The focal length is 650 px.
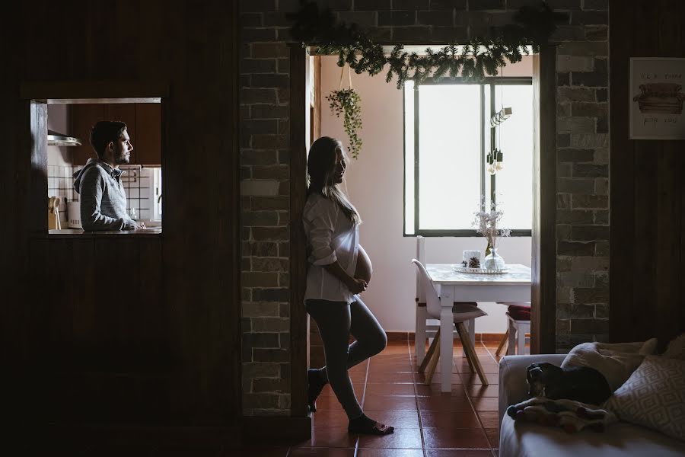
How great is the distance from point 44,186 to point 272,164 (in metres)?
1.29

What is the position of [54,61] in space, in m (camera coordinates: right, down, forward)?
(-1.54, -0.89, 3.47)

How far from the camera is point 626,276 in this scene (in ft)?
11.2

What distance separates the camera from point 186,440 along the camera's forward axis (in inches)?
136

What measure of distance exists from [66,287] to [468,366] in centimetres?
308

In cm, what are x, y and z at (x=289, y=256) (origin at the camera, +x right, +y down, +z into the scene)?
(-29, 15, 350)

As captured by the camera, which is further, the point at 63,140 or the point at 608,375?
the point at 63,140

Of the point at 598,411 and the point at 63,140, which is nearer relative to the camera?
the point at 598,411

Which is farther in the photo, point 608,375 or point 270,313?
point 270,313

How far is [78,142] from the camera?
19.3 feet

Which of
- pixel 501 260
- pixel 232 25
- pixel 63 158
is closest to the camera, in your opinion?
pixel 232 25

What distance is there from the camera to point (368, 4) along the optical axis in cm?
342

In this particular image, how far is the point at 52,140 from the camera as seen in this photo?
5.54m

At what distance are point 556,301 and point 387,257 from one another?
284 cm

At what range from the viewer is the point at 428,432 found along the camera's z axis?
11.9 ft

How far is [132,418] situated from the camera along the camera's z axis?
11.5 feet

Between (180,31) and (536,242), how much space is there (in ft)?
7.23

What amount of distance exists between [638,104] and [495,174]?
9.66ft

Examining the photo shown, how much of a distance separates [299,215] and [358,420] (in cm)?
118

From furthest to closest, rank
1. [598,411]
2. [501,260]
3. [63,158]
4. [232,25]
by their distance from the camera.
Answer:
[63,158] > [501,260] > [232,25] > [598,411]

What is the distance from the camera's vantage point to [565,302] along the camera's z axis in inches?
135

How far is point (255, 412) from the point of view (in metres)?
3.56

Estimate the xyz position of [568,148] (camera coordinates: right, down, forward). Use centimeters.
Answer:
(118, -42, 340)
